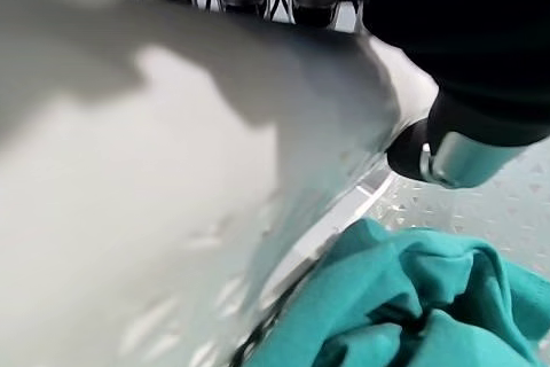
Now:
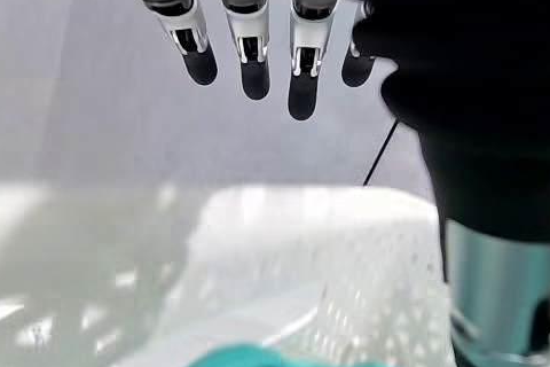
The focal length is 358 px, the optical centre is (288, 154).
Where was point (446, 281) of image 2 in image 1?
moved
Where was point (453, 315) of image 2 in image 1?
moved
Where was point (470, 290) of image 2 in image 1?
moved
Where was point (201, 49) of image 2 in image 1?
moved
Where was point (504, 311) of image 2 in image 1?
moved
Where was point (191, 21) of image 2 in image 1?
moved
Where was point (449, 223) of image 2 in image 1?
on the gripper
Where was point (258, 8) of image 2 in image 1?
on the gripper
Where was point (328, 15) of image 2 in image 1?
on the gripper
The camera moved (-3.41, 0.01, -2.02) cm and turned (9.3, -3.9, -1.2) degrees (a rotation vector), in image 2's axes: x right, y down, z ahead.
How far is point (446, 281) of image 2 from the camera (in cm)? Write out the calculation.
In image 1: it moved, so can't triangulate
Depth ~ 7.6 cm
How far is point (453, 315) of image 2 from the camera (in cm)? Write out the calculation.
In image 1: it moved, so can't triangulate
Depth ~ 7.7 cm
